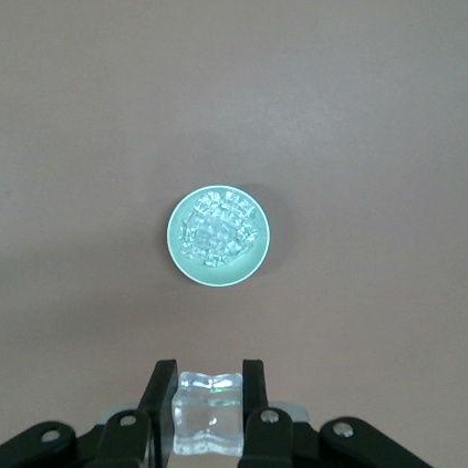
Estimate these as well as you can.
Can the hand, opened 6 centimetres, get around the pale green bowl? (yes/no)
no
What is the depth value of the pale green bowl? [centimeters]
approximately 57.7 centimetres
